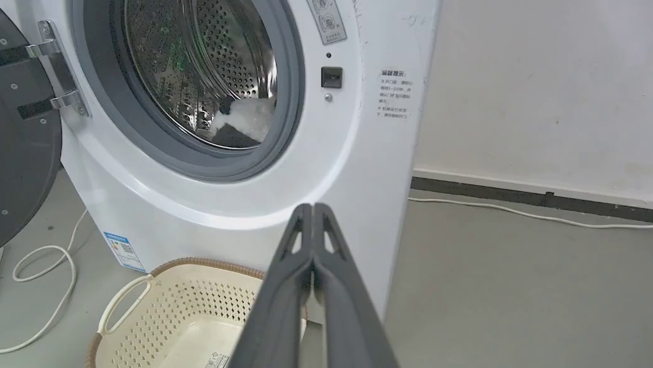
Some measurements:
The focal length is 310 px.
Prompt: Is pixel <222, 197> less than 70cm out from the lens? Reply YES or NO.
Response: YES.

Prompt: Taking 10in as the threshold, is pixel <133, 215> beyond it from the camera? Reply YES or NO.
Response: YES.

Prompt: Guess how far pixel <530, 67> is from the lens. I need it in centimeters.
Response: 72.5cm.

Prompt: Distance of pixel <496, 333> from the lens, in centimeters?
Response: 59.1cm.

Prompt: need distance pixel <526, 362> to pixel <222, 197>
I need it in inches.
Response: 23.7in.

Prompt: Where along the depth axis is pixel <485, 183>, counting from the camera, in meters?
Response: 0.895m.

